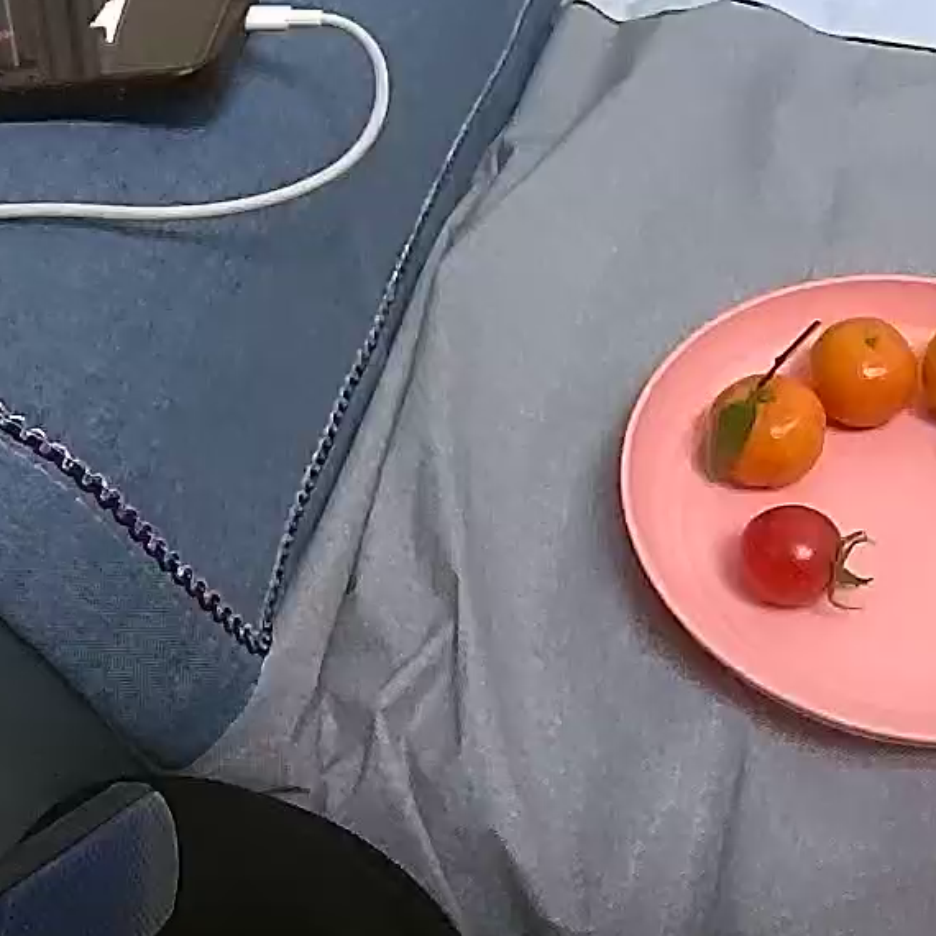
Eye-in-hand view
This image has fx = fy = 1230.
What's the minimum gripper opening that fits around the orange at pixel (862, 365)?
Approximately 1.5 in.

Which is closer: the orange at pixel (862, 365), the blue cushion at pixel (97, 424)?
The blue cushion.

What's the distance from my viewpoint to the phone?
Approximately 12.9 in.

